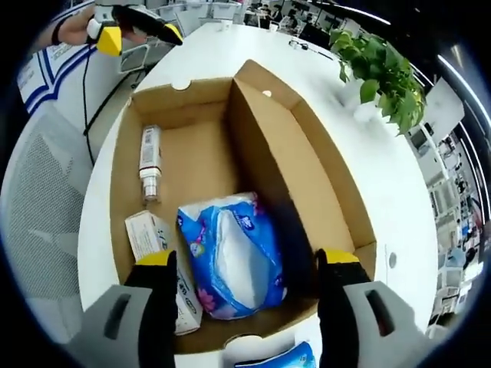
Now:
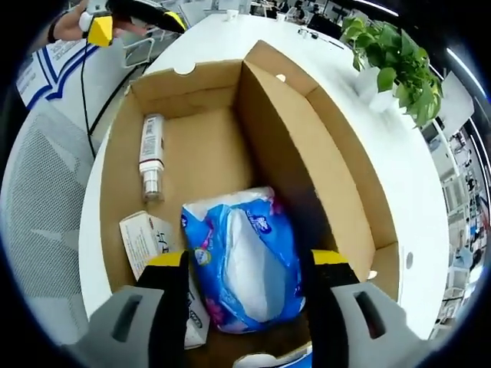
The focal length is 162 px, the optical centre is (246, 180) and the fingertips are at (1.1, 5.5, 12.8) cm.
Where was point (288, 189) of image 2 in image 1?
[269, 193]
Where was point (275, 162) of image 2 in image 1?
[258, 169]
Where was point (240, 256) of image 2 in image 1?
[229, 249]
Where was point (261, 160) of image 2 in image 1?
[247, 167]
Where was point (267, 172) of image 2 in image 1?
[252, 177]
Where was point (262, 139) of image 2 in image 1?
[248, 150]
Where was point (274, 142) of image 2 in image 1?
[257, 153]
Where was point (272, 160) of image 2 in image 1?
[256, 168]
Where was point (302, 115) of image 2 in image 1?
[285, 129]
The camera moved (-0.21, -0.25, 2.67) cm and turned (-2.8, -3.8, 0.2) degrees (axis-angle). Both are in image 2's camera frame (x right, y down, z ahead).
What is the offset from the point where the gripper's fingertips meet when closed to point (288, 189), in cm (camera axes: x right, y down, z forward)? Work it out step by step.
Same point in image 1: (269, 193)
Lens distortion: small
Corrected for the turn = (269, 193) rotated by (2.8, 3.8, -0.2) degrees = (280, 185)
Parallax in x = 280 − 288 = -8 px, too small to triangulate
Depth ≈ 14.0 cm
Right of the camera ≈ 3.8 cm
Down from the camera ≈ 0.8 cm
Offset = (right, down, depth) − fingertips = (3.8, 0.8, 14.0) − (1.1, 5.5, 12.8) = (2.7, -4.7, 1.2) cm
Would closing now pinch that exact spot? no
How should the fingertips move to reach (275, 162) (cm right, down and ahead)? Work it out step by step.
Same point in image 1: (258, 169)
Lens distortion: small
Corrected for the turn = (258, 169) rotated by (2.8, 3.8, -0.2) degrees = (269, 161)
Parallax in x = 269 − 275 = -6 px, too small to triangulate
Depth ≈ 15.6 cm
Right of the camera = (x − centre x) × depth / focal length = (275 − 246) × 15.6 / 162 = 2.8 cm
Down from the camera = (y − centre y) × depth / focal length = (162 − 180) × 15.6 / 162 = -1.7 cm
Offset = (right, down, depth) − fingertips = (2.8, -1.7, 15.6) − (1.1, 5.5, 12.8) = (1.7, -7.2, 2.8) cm
Would closing now pinch that exact spot? no
